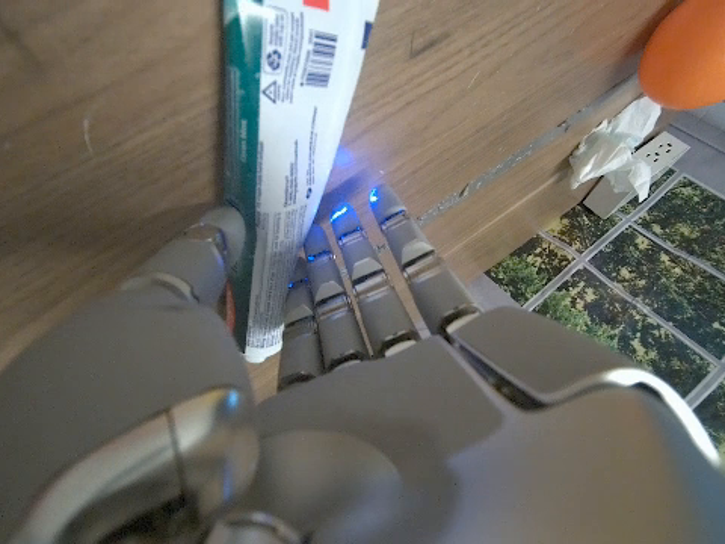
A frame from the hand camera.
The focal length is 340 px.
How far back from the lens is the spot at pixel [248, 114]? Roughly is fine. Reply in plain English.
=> The depth of the spot at pixel [248, 114] is 11 cm.
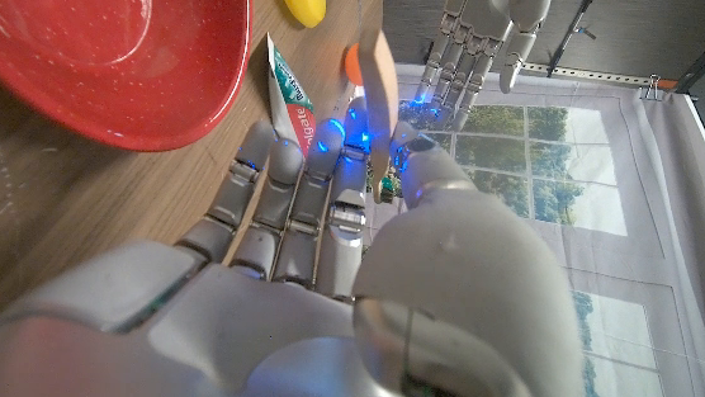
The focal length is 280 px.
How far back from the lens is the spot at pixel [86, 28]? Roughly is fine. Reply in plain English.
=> The depth of the spot at pixel [86, 28] is 15 cm.
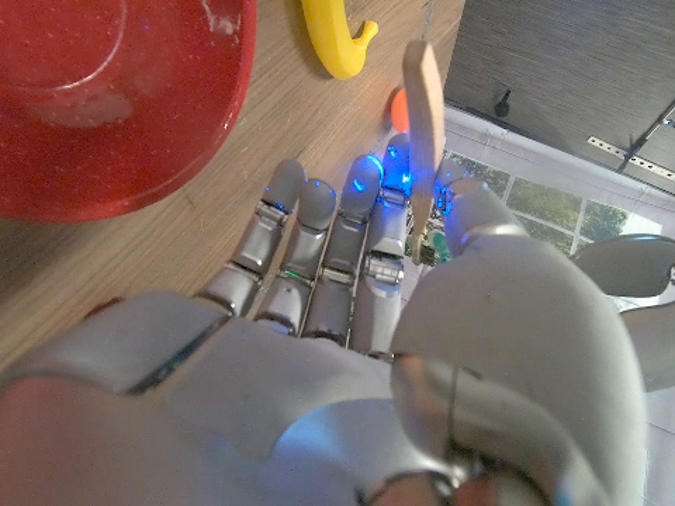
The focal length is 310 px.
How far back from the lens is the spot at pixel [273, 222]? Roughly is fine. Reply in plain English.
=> The depth of the spot at pixel [273, 222] is 13 cm.
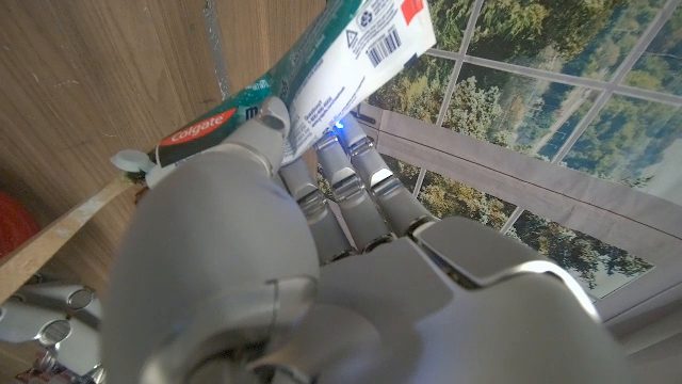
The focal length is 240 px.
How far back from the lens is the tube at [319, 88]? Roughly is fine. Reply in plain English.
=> The depth of the tube at [319, 88] is 11 cm.
